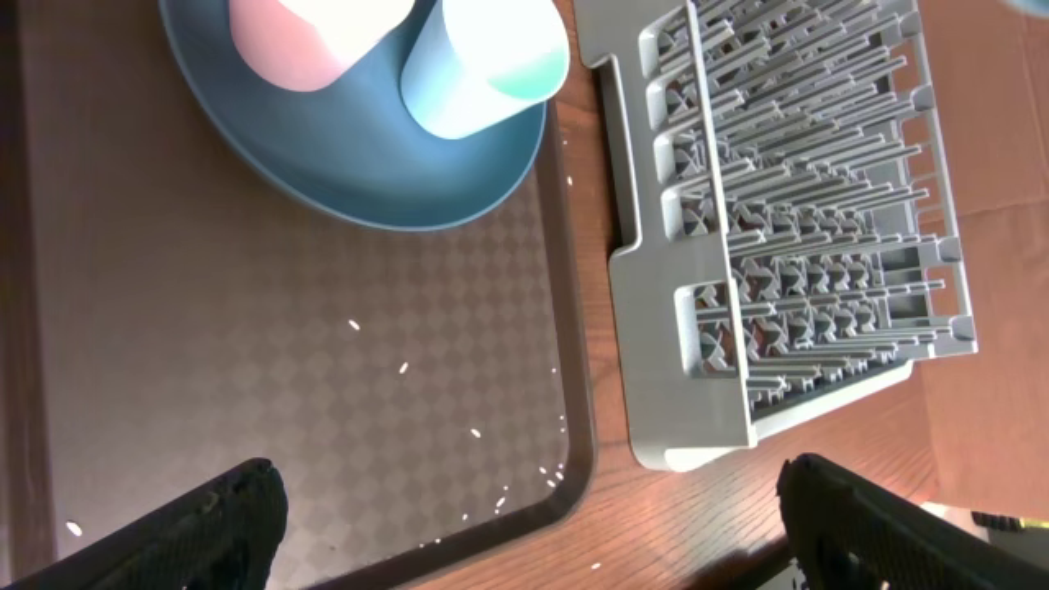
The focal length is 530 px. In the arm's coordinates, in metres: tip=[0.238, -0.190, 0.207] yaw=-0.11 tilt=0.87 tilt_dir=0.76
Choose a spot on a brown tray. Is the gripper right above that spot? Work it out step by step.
Brown tray: at (297, 377)
Going straight down, the gripper lands at: (263, 418)
Gap right in the image ≈ 0.014 m
Gap up in the image ≈ 0.021 m
Image right, in the arm's axes = (cos(yaw), sin(yaw)) = (cos(-0.11), sin(-0.11)) = (0.994, -0.110)
Image up, in the arm's axes = (-sin(yaw), cos(yaw)) = (0.110, 0.994)
Move = gap right × image right + gap up × image up = 0.014 × (0.994, -0.110) + 0.021 × (0.110, 0.994) = (0.016, 0.019) m
Target = tip + move = (0.238, -0.190) + (0.016, 0.019) = (0.254, -0.171) m
Length of the move = √(0.016² + 0.019²) = 0.025 m
Lined up (within 0.02 m)? 0.025 ≥ 0.02, so no
